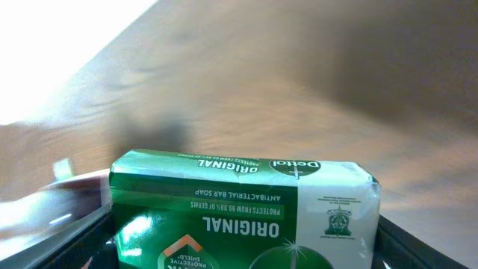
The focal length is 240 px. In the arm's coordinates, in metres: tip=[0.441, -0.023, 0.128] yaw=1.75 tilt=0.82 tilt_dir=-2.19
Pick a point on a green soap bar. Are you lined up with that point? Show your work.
Green soap bar: pixel (246, 209)
Spot straight below the gripper: (236, 222)
Error right in the image ≈ 0.017 m
Error up in the image ≈ 0.009 m
Image right, in the arm's axes = (cos(yaw), sin(yaw)) = (cos(1.75), sin(1.75)) = (-0.178, 0.984)
Image up, in the arm's axes = (-sin(yaw), cos(yaw)) = (-0.984, -0.178)
Move = error right * image right + error up * image up = 0.017 * (-0.178, 0.984) + 0.009 * (-0.984, -0.178) = (-0.012, 0.015) m
New position = tip + move = (0.441, -0.023) + (-0.012, 0.015) = (0.429, -0.008) m
Length of the move = sqrt((-0.012)^2 + 0.015^2) = 0.019 m
Lined up (within 0.02 m)? 0.019 < 0.02, so yes
